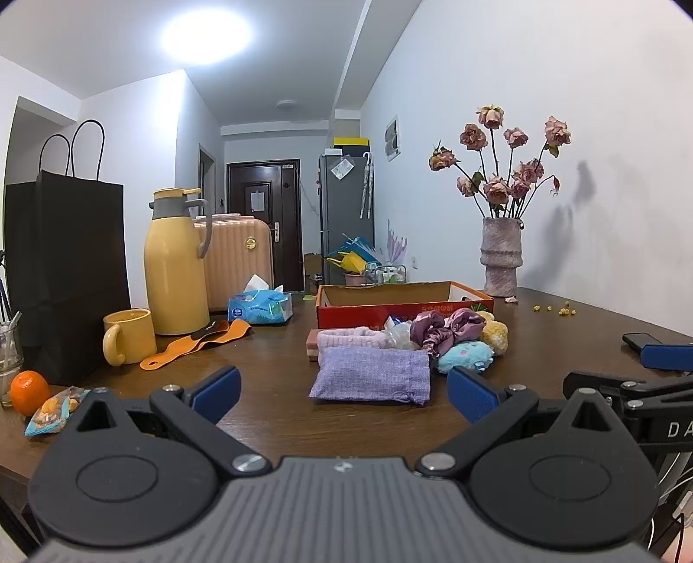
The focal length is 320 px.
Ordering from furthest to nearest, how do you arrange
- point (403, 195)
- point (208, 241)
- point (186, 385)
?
point (403, 195)
point (208, 241)
point (186, 385)

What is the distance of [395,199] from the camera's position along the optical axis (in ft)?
8.621

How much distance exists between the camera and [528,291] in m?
0.960

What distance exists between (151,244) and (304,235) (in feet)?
14.831

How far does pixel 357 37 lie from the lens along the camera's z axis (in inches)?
80.79

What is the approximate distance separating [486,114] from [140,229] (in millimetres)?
2972

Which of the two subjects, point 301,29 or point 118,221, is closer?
point 118,221

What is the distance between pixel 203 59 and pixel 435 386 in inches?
131.76

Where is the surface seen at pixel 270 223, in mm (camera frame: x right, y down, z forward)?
(-1183, -1030, 4924)

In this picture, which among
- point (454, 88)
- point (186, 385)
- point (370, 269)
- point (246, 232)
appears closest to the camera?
point (186, 385)

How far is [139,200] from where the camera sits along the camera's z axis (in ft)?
8.314

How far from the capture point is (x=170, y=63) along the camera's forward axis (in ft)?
7.200

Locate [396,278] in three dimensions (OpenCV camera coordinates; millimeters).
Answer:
(377, -81, 2370)

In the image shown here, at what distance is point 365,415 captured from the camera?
33.1 centimetres

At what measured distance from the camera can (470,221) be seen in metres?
1.475

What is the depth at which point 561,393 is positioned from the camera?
0.325 metres

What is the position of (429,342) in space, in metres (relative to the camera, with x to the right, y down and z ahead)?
(0.111, 0.071, 0.416)

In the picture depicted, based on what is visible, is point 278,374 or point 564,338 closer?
point 278,374

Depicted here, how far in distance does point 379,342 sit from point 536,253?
868 mm

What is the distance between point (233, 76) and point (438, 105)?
2.433 metres

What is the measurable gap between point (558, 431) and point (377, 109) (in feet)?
11.256

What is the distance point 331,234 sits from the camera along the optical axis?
338.0 cm
